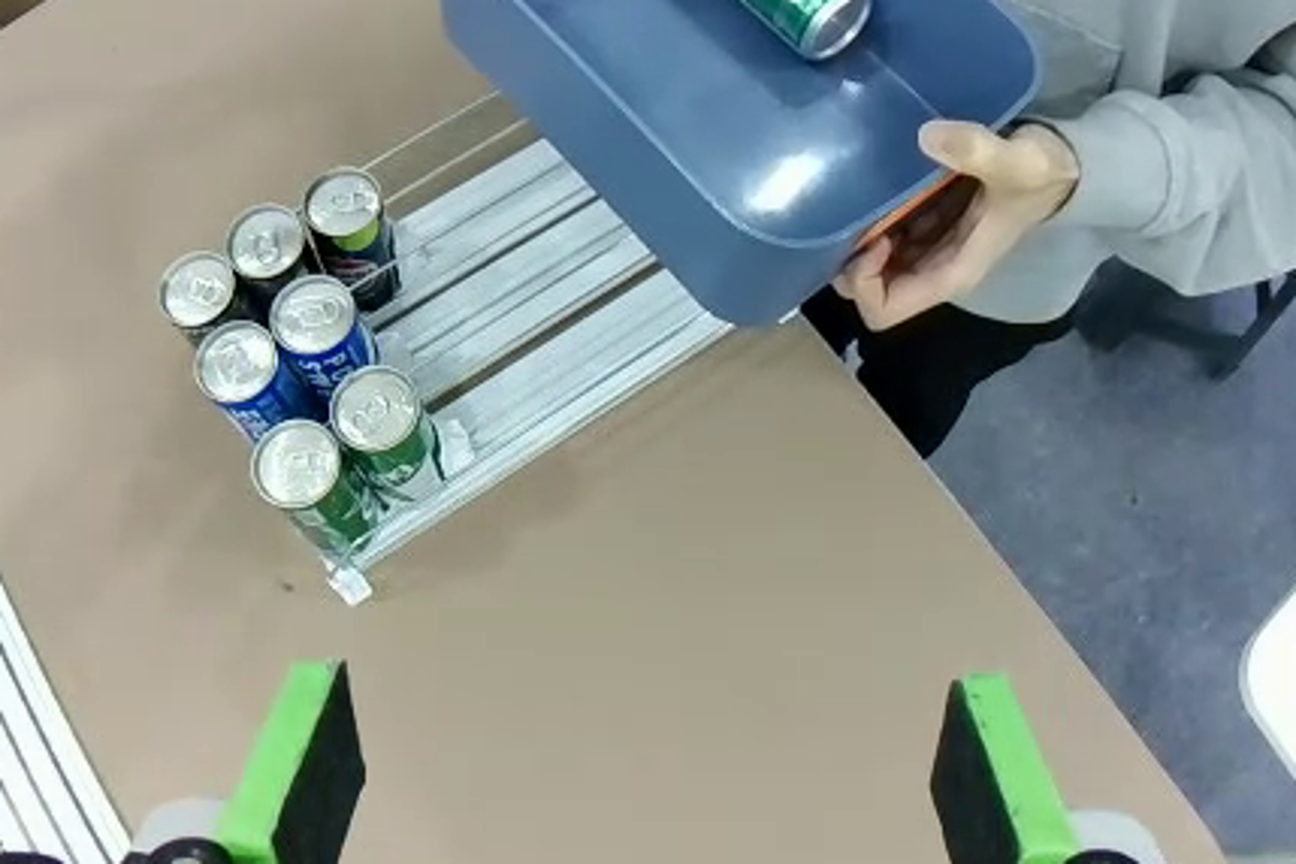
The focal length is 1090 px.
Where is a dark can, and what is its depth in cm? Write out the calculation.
Pixel: (351, 231)
Opposite edges: (315, 252), (390, 227)
Span in pixels = √((390 − 315)² + (252 − 227)²) = 79 px
Physical span ≈ 5.2 cm
Distance from the camera = focal length × physical span / span in pixels = 1090 × 5.2 / 79 = 71.7 cm
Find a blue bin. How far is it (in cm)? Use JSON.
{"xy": [747, 161], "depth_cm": 55.0}
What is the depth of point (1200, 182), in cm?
49.1
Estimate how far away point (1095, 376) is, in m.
1.76
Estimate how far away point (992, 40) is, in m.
0.50
